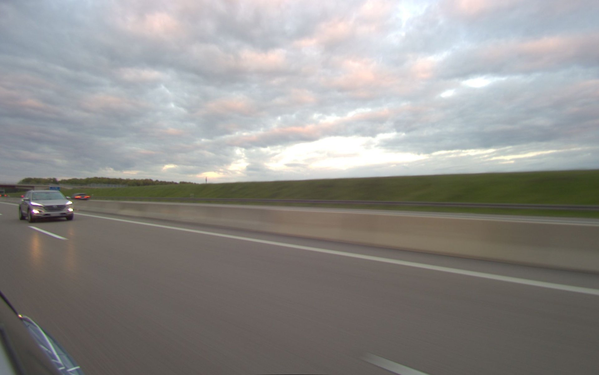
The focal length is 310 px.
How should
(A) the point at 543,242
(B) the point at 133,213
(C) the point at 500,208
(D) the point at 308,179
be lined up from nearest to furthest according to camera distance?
1. (A) the point at 543,242
2. (B) the point at 133,213
3. (C) the point at 500,208
4. (D) the point at 308,179

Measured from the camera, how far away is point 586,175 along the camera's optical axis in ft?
76.5

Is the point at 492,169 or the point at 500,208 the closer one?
the point at 500,208

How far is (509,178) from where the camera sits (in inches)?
1047

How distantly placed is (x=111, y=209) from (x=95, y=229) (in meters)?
9.50

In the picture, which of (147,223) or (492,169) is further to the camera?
(492,169)

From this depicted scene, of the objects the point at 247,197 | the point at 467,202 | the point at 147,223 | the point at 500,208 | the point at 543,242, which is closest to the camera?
the point at 543,242

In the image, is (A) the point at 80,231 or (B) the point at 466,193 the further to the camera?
(B) the point at 466,193

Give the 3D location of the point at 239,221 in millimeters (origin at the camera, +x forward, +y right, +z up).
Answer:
(11927, -2125, -1285)

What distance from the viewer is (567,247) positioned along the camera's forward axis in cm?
565

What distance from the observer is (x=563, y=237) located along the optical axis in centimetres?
570

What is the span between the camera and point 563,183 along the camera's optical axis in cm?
2366

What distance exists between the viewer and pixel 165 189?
2675 inches

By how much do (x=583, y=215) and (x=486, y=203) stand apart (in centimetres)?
507

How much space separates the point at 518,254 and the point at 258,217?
25.1ft

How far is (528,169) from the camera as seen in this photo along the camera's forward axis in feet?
88.6

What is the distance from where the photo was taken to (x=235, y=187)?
5157cm

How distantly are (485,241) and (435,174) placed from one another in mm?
27522

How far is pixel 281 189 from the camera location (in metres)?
43.6

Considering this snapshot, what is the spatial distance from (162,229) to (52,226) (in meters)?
6.18

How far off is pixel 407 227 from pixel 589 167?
88.0 ft

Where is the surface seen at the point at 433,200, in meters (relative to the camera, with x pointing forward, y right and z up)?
(28.20, 12.53, -1.24)

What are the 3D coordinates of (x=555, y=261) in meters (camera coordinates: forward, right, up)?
(5.65, 4.72, -1.33)
